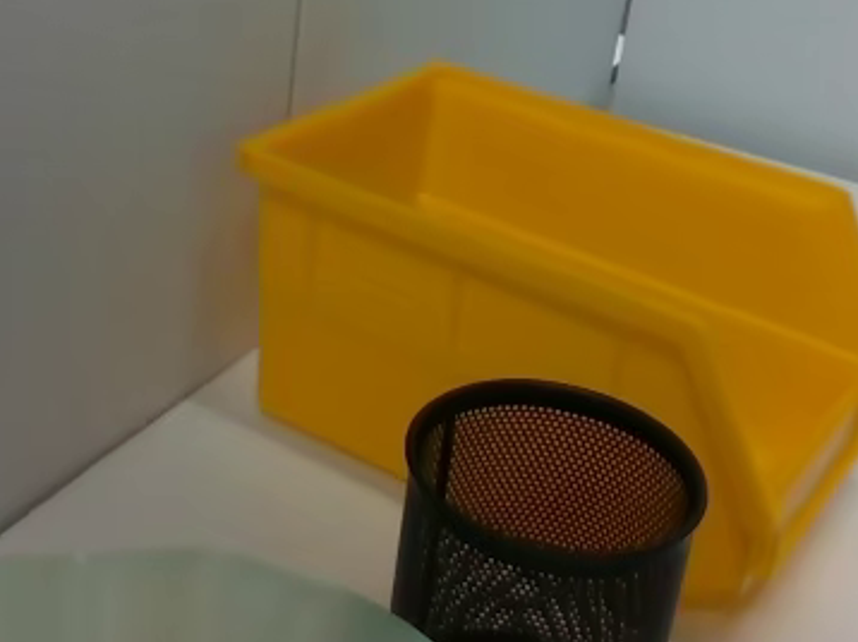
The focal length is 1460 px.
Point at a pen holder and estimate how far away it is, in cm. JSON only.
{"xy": [550, 576], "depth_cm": 37.2}
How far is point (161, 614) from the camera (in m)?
0.419
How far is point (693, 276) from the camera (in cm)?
59.0
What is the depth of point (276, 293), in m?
0.560
